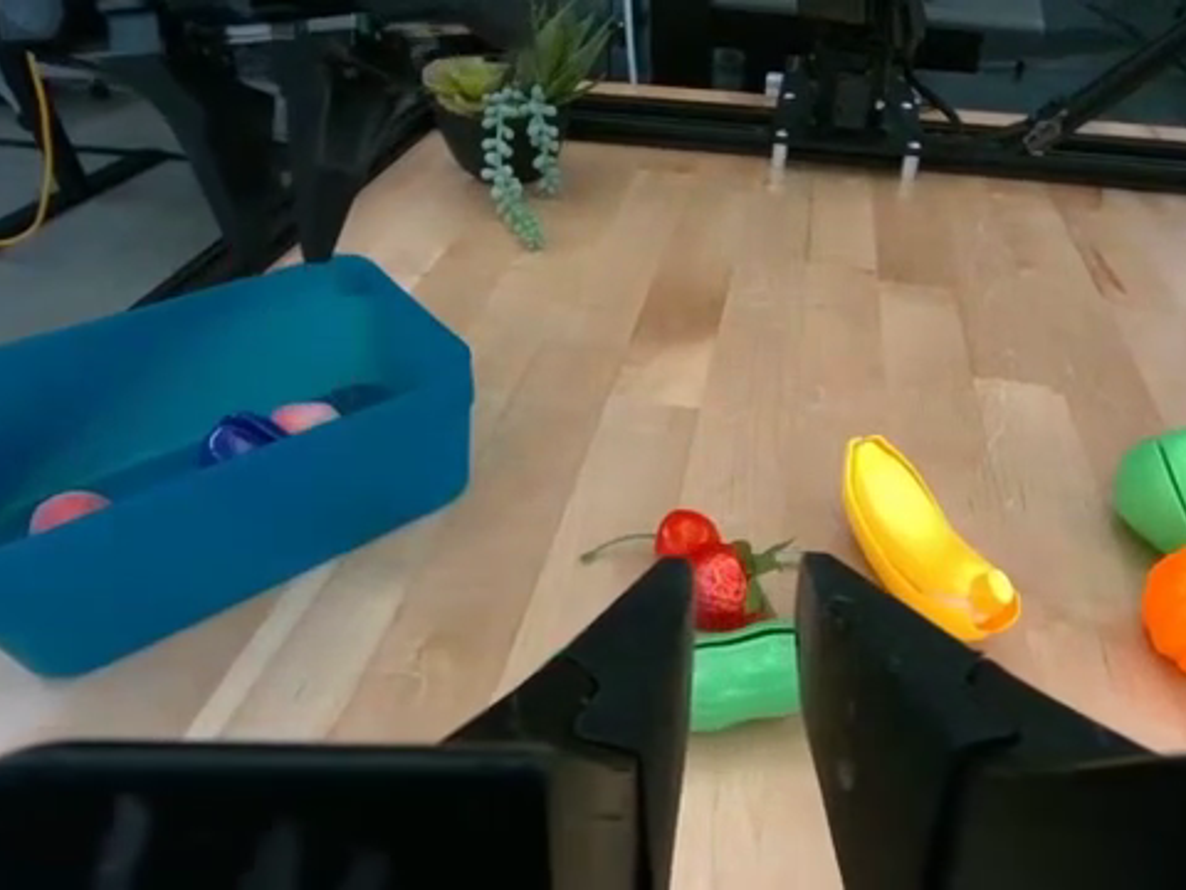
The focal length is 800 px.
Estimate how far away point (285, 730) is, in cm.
25.0
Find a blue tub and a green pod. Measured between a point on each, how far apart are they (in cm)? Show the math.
Blue tub: pixel (77, 409), depth ≈ 33.6 cm
Green pod: pixel (747, 658), depth ≈ 24.9 cm
Offset across the image ≈ 28.8 cm
Depth offset = 33.6 - 24.9 = 8.7 cm
Straight-line distance = √(offset across the image² + depth offset²) = √(28.8² + 8.7²) = 30.1 cm
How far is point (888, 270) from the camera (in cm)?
51.8
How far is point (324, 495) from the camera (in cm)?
29.4
